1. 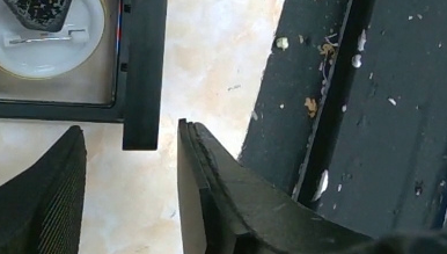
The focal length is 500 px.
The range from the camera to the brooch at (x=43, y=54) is 0.182 meters.
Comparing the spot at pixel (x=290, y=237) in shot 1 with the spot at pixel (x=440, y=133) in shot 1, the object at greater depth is the spot at pixel (x=440, y=133) in shot 1.
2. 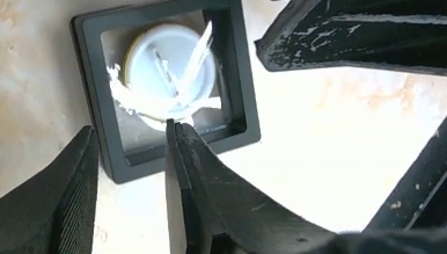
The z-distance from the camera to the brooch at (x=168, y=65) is 0.212 meters.
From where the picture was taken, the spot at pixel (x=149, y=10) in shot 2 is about 0.203 meters away.
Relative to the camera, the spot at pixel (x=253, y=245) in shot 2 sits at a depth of 0.065 meters.
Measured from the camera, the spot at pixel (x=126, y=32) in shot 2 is 0.208 meters away.
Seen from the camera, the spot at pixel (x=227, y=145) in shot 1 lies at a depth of 0.228 meters.
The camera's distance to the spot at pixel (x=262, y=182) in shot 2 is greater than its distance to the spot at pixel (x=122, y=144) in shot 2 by 0.047 meters.
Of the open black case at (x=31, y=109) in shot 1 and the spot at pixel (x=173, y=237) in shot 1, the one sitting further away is the spot at pixel (x=173, y=237) in shot 1.
